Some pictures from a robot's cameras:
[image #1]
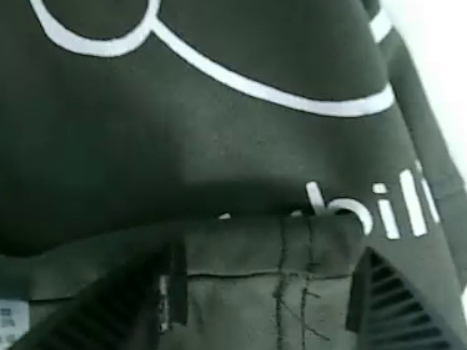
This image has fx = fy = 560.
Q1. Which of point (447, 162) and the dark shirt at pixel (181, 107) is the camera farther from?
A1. point (447, 162)

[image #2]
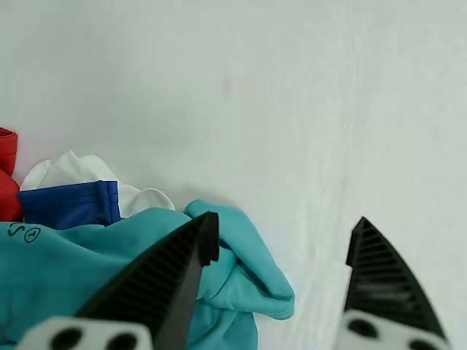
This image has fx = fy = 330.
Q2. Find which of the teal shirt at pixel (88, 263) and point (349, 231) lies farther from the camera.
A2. point (349, 231)

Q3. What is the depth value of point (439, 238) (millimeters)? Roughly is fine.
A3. 253mm

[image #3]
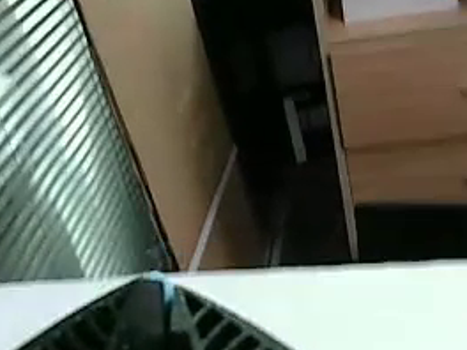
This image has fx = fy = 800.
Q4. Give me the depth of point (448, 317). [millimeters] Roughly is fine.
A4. 581mm

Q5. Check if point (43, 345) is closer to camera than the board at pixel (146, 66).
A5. yes

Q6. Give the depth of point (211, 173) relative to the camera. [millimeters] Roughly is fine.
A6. 1822mm

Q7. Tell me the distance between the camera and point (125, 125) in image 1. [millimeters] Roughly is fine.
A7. 128mm

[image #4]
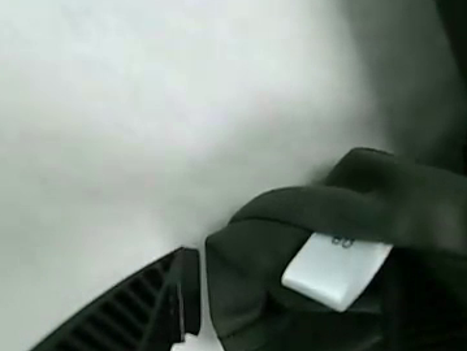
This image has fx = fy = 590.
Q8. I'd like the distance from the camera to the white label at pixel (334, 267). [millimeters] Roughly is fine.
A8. 116mm

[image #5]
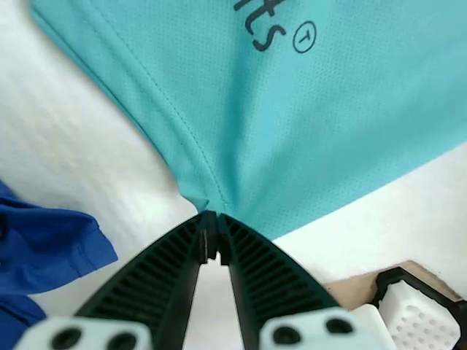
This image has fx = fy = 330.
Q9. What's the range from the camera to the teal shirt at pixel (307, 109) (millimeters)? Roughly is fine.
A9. 153mm

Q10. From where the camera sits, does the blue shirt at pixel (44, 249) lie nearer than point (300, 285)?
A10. no

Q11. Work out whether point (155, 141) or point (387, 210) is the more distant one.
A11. point (387, 210)

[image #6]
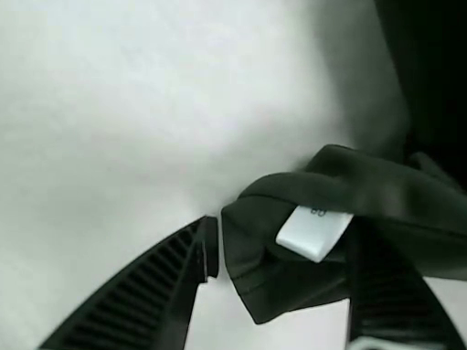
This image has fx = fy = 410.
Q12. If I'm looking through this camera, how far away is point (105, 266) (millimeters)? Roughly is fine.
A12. 167mm

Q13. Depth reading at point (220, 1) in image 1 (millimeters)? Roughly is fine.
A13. 120mm

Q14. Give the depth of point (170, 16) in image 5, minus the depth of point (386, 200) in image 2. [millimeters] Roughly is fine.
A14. -133mm

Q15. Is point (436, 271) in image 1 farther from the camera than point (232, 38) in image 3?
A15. no

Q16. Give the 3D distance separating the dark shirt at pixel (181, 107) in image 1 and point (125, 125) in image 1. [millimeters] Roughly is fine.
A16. 14mm

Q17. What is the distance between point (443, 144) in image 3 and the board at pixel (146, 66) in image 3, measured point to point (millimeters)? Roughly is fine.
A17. 633mm

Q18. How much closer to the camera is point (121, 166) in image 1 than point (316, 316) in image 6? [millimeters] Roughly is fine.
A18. 43mm

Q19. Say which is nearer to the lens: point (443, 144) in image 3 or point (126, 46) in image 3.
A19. point (126, 46) in image 3

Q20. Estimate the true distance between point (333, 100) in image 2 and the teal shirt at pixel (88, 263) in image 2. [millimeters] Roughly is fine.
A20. 226mm

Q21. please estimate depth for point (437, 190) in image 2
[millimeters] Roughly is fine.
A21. 259mm

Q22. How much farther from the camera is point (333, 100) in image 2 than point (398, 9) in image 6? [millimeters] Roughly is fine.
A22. 160mm

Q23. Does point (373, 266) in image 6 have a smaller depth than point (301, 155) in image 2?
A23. yes

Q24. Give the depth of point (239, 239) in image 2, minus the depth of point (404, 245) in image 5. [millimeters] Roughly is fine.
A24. 51mm

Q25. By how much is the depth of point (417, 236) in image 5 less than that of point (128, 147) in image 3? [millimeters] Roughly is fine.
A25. 1241mm

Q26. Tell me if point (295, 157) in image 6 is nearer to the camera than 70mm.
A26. no

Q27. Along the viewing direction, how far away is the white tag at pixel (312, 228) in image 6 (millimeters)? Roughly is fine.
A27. 117mm

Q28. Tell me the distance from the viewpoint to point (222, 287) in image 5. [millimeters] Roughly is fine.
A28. 205mm

